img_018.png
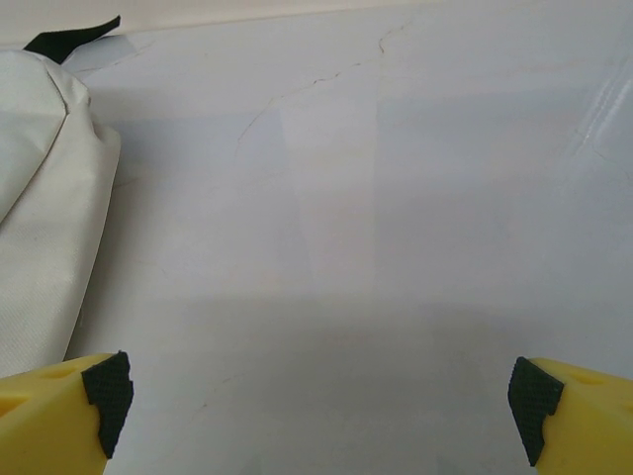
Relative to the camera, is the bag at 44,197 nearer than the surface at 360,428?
nope
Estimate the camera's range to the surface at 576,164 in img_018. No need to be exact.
210 millimeters
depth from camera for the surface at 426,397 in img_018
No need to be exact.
145 millimeters
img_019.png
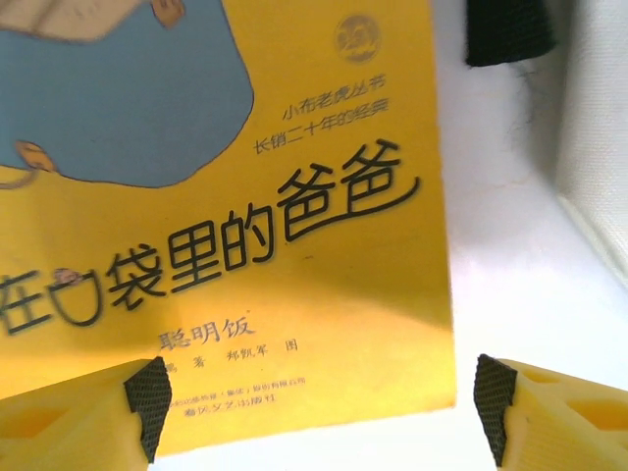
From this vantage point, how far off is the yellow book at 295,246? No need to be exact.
98 millimeters
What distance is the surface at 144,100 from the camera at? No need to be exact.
84 millimeters
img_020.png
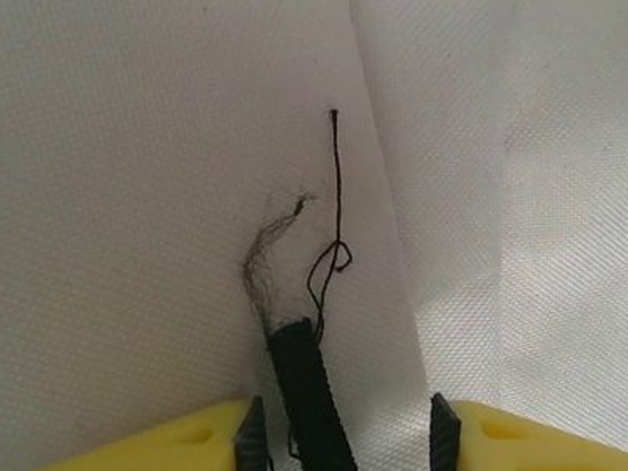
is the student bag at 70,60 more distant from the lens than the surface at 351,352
nope
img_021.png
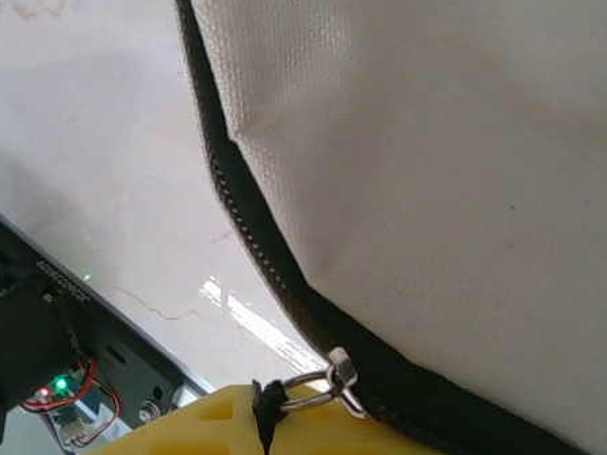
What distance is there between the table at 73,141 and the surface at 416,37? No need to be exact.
198 millimeters
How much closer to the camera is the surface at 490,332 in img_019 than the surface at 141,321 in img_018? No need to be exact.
41 millimeters
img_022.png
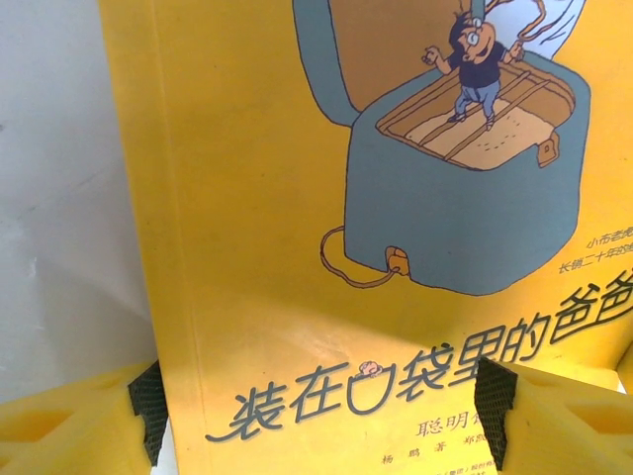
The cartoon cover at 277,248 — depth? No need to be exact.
79 millimeters
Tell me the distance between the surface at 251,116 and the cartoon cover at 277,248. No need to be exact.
26 millimeters
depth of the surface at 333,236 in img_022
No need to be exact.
81 millimeters
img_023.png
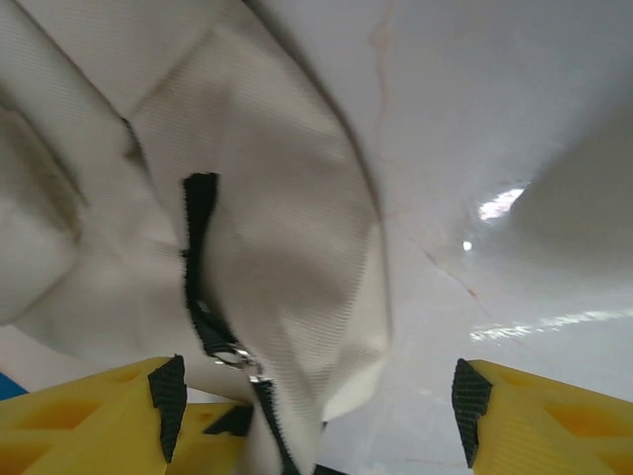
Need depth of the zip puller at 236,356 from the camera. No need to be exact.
101 millimeters
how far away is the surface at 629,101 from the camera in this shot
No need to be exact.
63 millimeters
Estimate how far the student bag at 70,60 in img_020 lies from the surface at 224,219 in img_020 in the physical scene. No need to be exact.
32 millimeters
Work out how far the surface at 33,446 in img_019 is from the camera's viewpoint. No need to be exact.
58 millimeters
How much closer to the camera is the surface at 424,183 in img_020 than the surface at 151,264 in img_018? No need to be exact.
85 millimeters
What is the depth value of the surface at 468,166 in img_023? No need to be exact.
86 millimeters
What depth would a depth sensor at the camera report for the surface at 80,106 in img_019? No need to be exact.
83 millimeters
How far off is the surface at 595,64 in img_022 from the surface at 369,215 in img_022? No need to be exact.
59 millimeters
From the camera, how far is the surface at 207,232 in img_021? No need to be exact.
250 millimeters
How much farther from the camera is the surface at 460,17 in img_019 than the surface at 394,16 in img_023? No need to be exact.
26 millimeters
